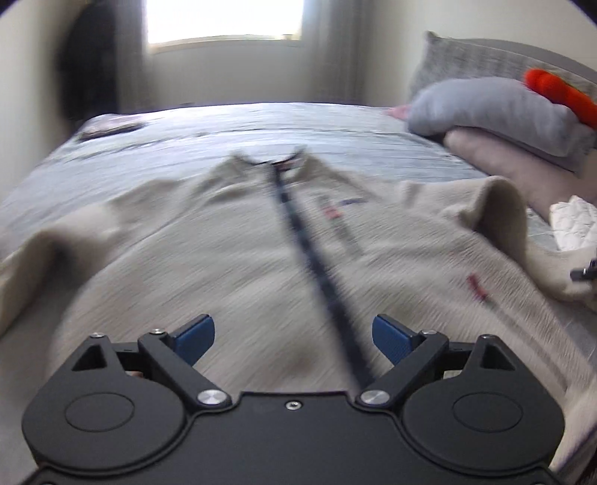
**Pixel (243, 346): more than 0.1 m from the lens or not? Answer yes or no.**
yes

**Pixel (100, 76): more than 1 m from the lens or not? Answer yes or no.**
yes

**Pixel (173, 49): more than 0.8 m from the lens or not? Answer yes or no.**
yes

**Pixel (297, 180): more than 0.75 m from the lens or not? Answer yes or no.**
no

